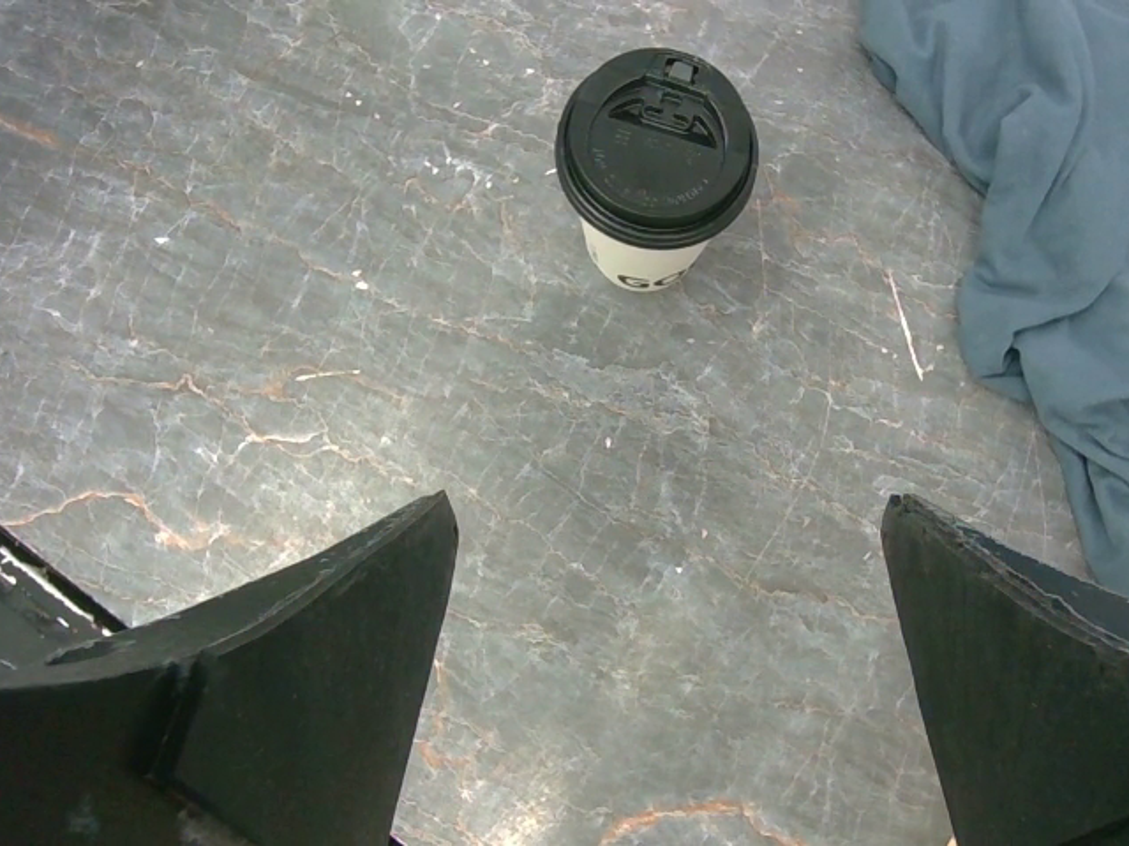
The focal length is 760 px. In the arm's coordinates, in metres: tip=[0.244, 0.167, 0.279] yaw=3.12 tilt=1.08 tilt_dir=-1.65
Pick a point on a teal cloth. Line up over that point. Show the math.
Teal cloth: pixel (1034, 80)
Going straight down, the gripper lands at: (618, 550)
Error right in the picture ≈ 0.223 m
Error up in the picture ≈ 0.257 m
Picture right, in the arm's axes = (cos(yaw), sin(yaw)) = (cos(3.12), sin(3.12)) = (-1.000, 0.022)
Picture up, in the arm's axes = (-sin(yaw), cos(yaw)) = (-0.022, -1.000)
Move = error right * picture right + error up * picture up = 0.223 * (-1.000, 0.022) + 0.257 * (-0.022, -1.000) = (-0.229, -0.252) m
Goal = tip + move = (0.244, 0.167) + (-0.229, -0.252) = (0.015, -0.085) m
Distance to move = sqrt((-0.229)^2 + (-0.252)^2) = 0.341 m
Lined up to begin with (within 0.02 m)? 0.341 >= 0.02, so no
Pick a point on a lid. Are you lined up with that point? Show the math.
Lid: pixel (655, 145)
Going straight down, the gripper lands at: (618, 550)
Error right in the picture ≈ 0.008 m
Error up in the picture ≈ 0.168 m
Picture right, in the arm's axes = (cos(yaw), sin(yaw)) = (cos(3.12), sin(3.12)) = (-1.000, 0.022)
Picture up, in the arm's axes = (-sin(yaw), cos(yaw)) = (-0.022, -1.000)
Move = error right * picture right + error up * picture up = 0.008 * (-1.000, 0.022) + 0.168 * (-0.022, -1.000) = (-0.012, -0.168) m
Goal = tip + move = (0.244, 0.167) + (-0.012, -0.168) = (0.232, -0.001) m
Distance to move = sqrt((-0.012)^2 + (-0.168)^2) = 0.168 m
Lined up (within 0.02 m)? 0.168 >= 0.02, so no
